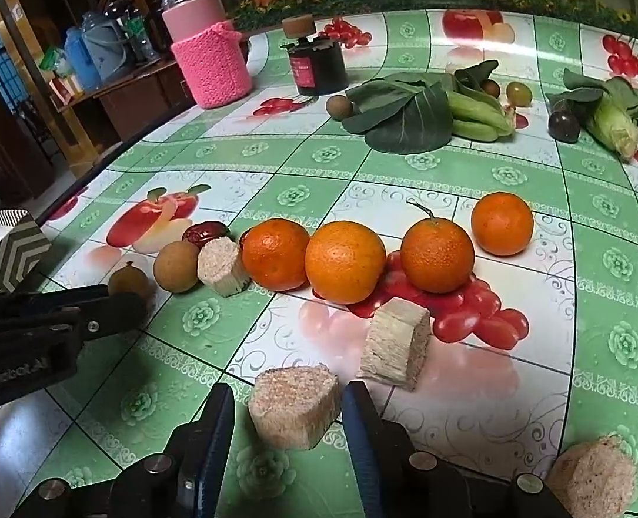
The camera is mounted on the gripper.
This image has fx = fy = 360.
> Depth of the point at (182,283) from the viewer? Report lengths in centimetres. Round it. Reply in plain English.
18 centimeters.
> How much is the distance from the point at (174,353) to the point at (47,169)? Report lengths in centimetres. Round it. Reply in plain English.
roughly 397 centimeters
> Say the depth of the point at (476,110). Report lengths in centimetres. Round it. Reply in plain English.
Around 23 centimeters.
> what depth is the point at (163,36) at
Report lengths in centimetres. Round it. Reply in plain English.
Close to 115 centimeters.
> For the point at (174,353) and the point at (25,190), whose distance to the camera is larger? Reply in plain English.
The point at (25,190) is farther.
